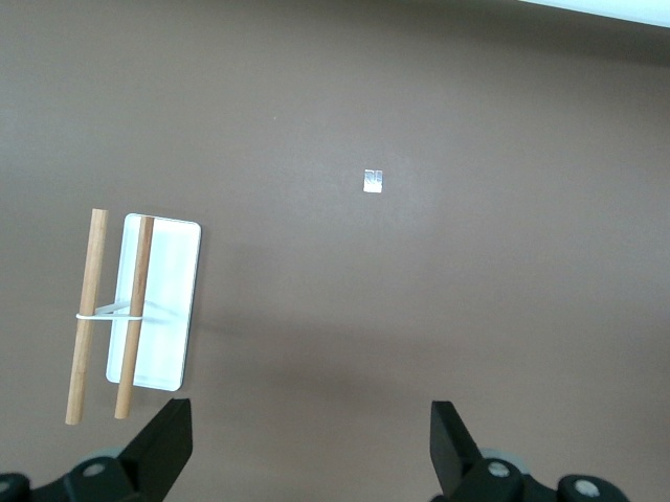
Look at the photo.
distance point <197, 140> and point <12, 165>
Use centimetres. Round it. Reply in plain English.
About 26 cm, straight-line.

is point <320, 346> further away than 140 cm from cam
no

Need depth of point <197, 140> from the camera. Use centimetres. Round it. Reply in plain English.
56 cm from the camera.

Give me the depth of point <344, 358>. Use centimetres. Round it. Reply in plain English.
The depth is 57 cm.

